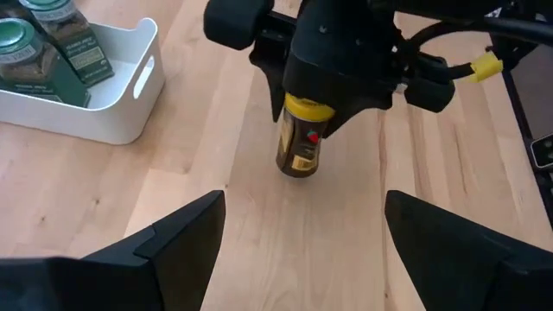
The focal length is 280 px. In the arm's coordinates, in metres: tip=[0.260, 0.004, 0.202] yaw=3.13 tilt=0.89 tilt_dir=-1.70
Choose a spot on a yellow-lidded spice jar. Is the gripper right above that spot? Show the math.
Yellow-lidded spice jar: at (301, 142)
Where the gripper would land: (259, 278)
Error right in the picture: about 0.028 m
Error up in the picture: about 0.108 m
Picture right, in the arm's axes = (cos(yaw), sin(yaw)) = (cos(3.13), sin(3.13)) = (-1.000, 0.012)
Picture up, in the arm's axes = (-sin(yaw), cos(yaw)) = (-0.012, -1.000)
Move = error right * picture right + error up * picture up = 0.028 * (-1.000, 0.012) + 0.108 * (-0.012, -1.000) = (-0.029, -0.108) m
Goal = tip + move = (0.260, 0.004) + (-0.029, -0.108) = (0.231, -0.104) m
Length of the move = sqrt((-0.029)^2 + (-0.108)^2) = 0.112 m
Lined up (within 0.02 m)? 0.112 >= 0.02, so no
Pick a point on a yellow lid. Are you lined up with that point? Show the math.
Yellow lid: at (304, 110)
Where the gripper would land: (259, 278)
Error right in the picture: about 0.022 m
Error up in the picture: about 0.113 m
Picture right, in the arm's axes = (cos(yaw), sin(yaw)) = (cos(3.13), sin(3.13)) = (-1.000, 0.012)
Picture up, in the arm's axes = (-sin(yaw), cos(yaw)) = (-0.012, -1.000)
Move = error right * picture right + error up * picture up = 0.022 * (-1.000, 0.012) + 0.113 * (-0.012, -1.000) = (-0.023, -0.113) m
Goal = tip + move = (0.260, 0.004) + (-0.023, -0.113) = (0.237, -0.109) m
Length of the move = sqrt((-0.023)^2 + (-0.113)^2) = 0.115 m
Lined up (within 0.02 m)? 0.115 >= 0.02, so no
